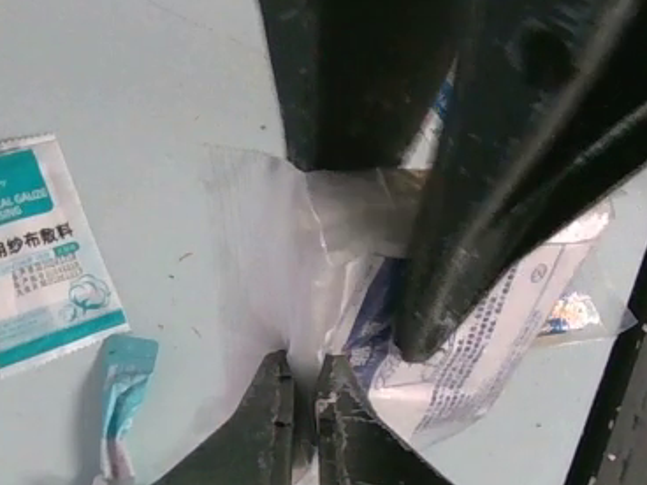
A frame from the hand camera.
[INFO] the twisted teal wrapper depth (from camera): 33.3 cm
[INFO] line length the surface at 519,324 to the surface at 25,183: 25.4 cm
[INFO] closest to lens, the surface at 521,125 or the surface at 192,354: the surface at 521,125
